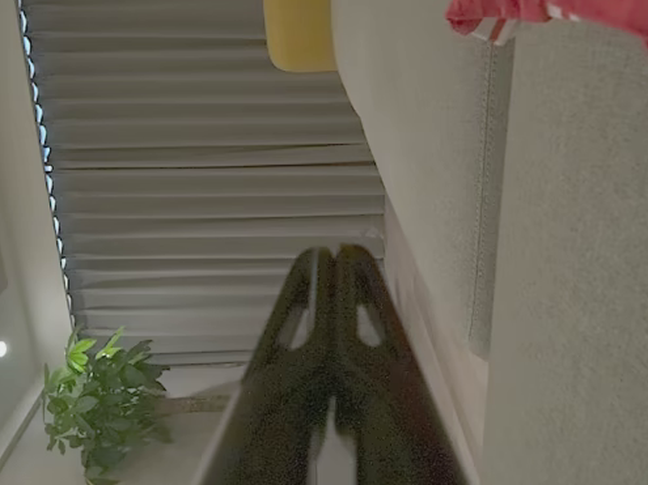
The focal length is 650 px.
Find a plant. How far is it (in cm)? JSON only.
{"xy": [102, 390], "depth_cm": 340.6}
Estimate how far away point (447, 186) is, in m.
0.662
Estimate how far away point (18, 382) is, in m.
4.097
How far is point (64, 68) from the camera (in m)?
3.633
